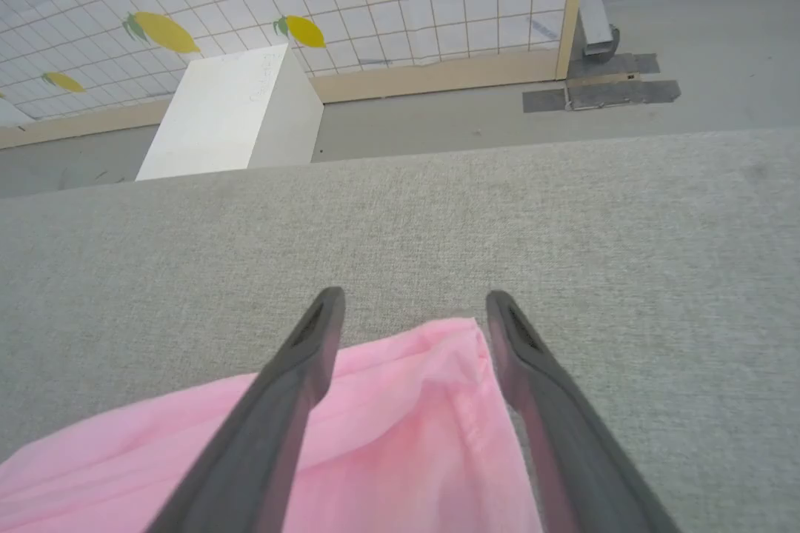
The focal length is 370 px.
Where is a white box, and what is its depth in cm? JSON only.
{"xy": [232, 111], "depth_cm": 60.1}
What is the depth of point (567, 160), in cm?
19.0
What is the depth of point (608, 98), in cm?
60.6
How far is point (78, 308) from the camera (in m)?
0.212
